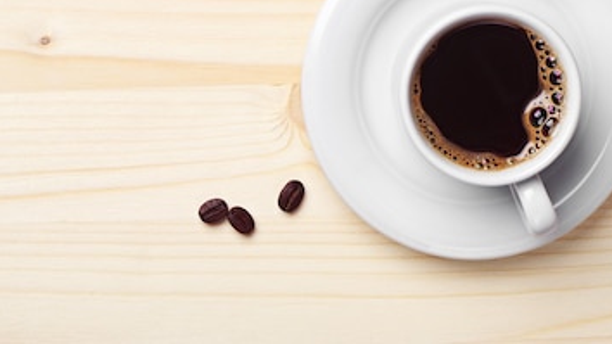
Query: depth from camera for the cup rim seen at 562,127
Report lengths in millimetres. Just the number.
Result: 628
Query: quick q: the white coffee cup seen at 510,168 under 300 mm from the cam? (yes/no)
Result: No
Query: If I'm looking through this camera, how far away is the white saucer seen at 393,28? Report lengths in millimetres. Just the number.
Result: 665
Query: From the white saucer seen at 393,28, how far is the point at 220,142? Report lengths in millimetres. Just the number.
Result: 89
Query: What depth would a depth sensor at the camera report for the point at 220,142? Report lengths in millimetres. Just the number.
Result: 692
